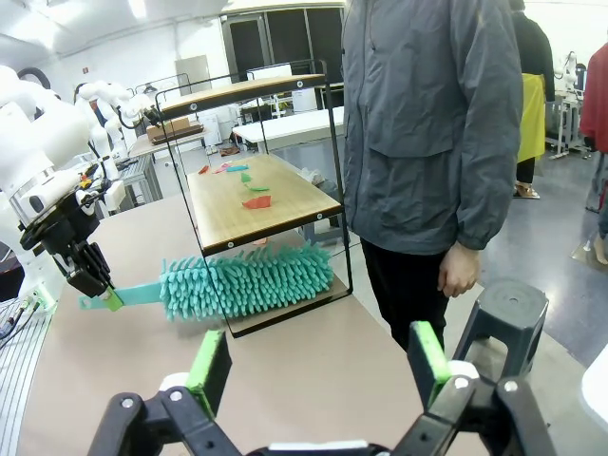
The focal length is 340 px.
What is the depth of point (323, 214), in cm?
47.3
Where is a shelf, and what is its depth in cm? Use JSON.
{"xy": [237, 222], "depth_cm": 48.1}
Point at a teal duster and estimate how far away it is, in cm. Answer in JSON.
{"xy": [246, 281], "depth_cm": 52.4}
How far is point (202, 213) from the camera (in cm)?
52.9
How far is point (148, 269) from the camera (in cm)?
72.7
